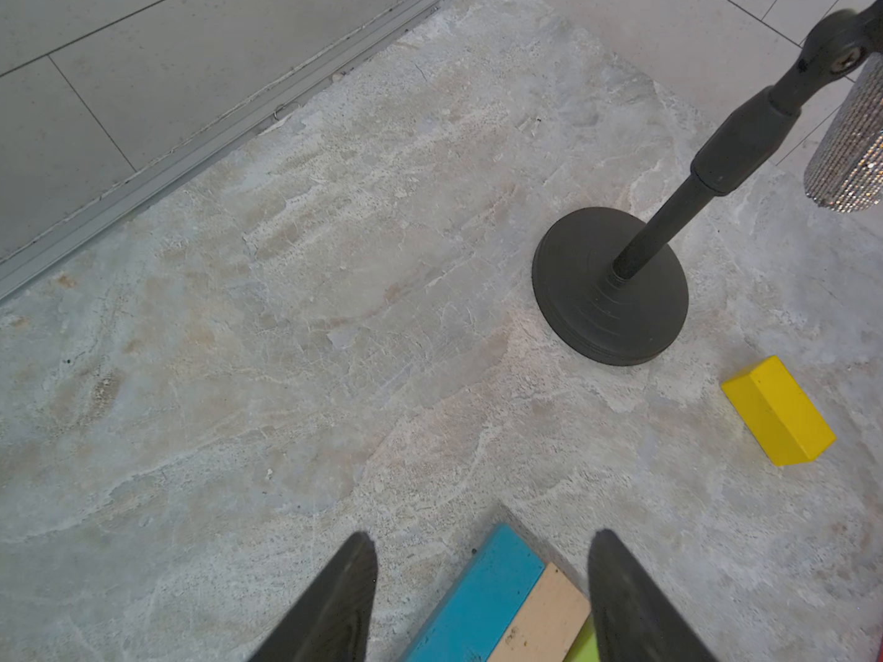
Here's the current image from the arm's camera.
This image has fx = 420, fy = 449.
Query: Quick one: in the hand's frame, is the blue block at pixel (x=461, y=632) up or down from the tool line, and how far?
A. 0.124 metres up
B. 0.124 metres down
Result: B
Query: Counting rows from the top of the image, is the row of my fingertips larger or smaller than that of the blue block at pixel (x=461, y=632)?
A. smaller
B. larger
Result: A
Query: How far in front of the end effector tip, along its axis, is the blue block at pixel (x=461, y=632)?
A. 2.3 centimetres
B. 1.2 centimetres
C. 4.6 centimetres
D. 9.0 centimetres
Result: C
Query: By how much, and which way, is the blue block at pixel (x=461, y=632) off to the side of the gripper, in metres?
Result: 0.010 metres left
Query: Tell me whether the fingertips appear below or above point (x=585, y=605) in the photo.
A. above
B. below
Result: A
